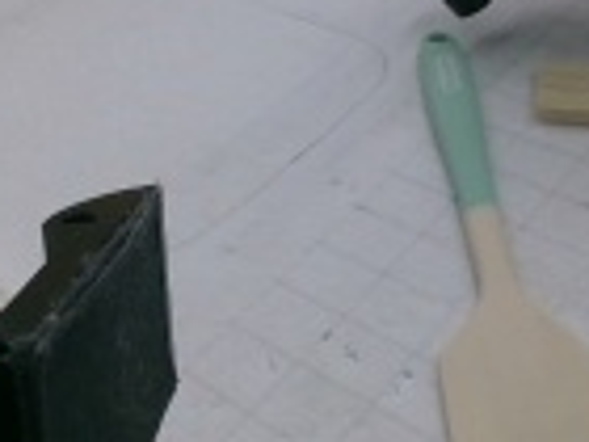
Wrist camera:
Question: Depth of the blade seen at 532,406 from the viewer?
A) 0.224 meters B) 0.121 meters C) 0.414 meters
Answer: A

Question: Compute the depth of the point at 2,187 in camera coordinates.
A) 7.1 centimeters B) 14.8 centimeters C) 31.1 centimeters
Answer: C

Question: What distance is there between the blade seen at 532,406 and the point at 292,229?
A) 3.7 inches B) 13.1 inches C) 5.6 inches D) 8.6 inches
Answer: A

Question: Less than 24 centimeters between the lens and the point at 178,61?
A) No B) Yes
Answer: A

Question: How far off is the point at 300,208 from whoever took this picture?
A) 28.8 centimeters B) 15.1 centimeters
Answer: A

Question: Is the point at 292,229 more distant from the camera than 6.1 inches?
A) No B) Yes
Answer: B

